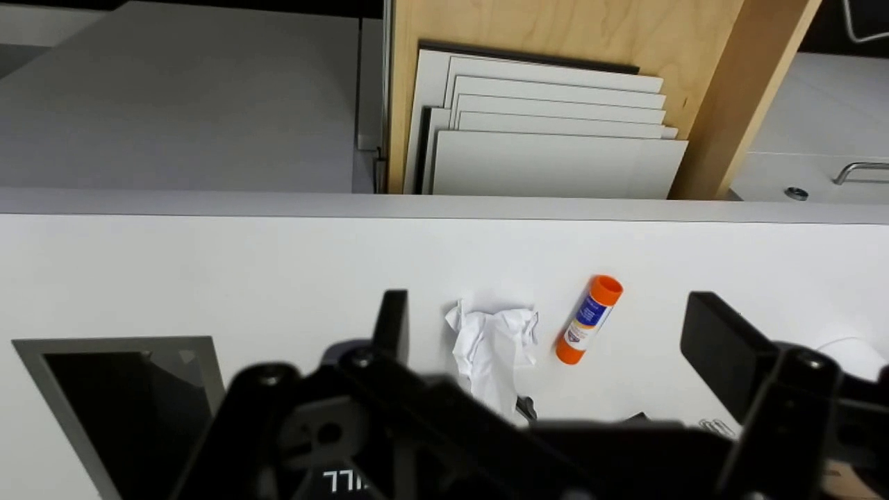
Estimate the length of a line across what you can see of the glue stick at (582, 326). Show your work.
Real size ≈ 10.0 cm
Endpoints: (562, 360), (612, 278)
Apparent size = sqrt((612 - 562)^2 + (360 - 278)^2) = 96 px
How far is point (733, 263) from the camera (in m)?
0.51
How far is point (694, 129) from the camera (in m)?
0.59
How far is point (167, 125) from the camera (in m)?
0.56
